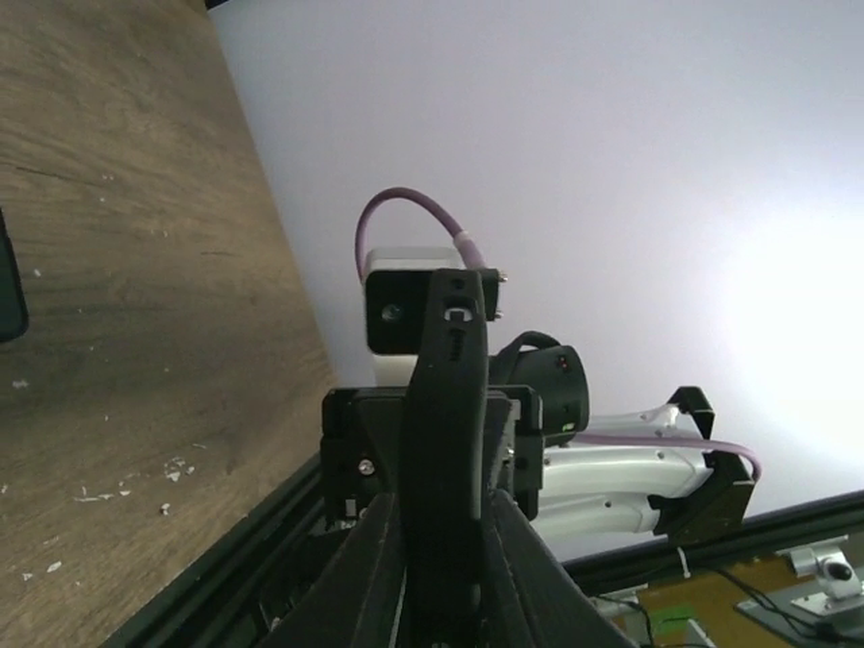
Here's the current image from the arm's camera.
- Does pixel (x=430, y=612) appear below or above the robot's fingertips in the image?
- In the image, pixel (x=430, y=612) is below the robot's fingertips.
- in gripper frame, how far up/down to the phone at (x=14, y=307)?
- It's 4.4cm down in the gripper's frame.
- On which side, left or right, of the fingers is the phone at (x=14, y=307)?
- Going by the photo, left.
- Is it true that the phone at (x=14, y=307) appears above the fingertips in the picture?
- Yes.
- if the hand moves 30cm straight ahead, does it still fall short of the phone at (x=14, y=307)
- no
